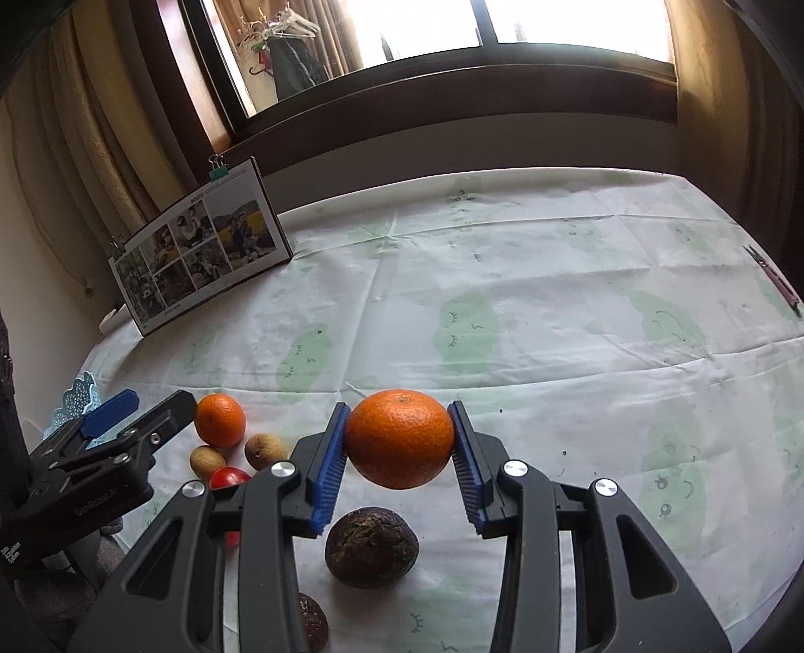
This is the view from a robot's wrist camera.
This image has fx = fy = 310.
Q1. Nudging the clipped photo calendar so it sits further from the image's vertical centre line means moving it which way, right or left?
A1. Left.

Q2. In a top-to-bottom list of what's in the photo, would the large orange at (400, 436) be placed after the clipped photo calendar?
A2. Yes.

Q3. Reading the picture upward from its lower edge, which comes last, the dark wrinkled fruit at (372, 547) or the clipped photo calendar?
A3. The clipped photo calendar.

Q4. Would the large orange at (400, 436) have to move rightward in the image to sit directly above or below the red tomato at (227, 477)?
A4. No.

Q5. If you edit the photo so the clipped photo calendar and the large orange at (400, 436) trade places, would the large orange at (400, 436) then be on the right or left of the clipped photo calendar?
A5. Left.

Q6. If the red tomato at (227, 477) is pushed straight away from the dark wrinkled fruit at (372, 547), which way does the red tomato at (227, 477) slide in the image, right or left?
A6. Left.

